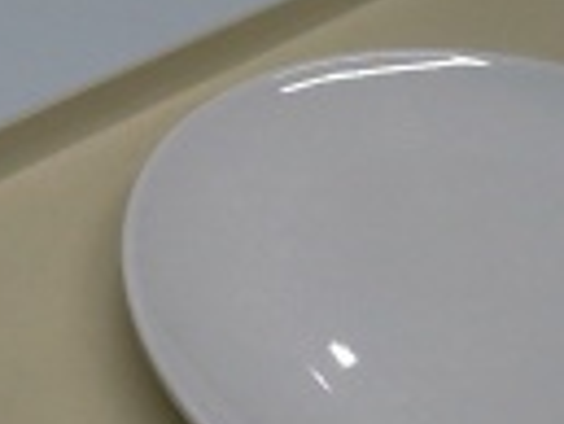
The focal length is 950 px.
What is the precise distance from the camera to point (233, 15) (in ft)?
1.20

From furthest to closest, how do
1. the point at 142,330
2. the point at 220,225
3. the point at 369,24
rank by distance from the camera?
the point at 369,24 > the point at 220,225 > the point at 142,330

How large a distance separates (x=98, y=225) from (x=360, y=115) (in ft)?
0.30

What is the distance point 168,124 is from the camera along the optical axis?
29.8 cm

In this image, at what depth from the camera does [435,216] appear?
0.28 m

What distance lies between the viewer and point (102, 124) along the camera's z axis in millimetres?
290

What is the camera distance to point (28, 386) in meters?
0.21

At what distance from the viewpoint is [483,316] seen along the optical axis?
250 millimetres

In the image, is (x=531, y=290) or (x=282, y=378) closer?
(x=282, y=378)

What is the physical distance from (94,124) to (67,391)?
0.10 m

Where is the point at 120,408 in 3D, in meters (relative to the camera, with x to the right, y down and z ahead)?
(-0.036, 0.044, 0.209)

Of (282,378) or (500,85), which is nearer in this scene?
(282,378)

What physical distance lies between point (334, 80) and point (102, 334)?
12.7 cm

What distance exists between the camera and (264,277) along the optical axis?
0.25m

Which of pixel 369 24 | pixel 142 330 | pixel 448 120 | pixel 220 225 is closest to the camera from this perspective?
pixel 142 330

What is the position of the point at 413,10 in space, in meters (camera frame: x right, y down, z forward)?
(0.047, -0.075, 0.379)

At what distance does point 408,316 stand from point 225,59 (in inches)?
4.86

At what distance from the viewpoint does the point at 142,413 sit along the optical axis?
0.686 ft

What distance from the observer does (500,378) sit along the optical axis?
0.23 metres

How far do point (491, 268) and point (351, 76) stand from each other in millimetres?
84

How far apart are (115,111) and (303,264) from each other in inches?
3.30

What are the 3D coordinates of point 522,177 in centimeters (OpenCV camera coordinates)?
(6.9, -0.9, 30.0)

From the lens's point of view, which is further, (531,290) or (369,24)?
(369,24)
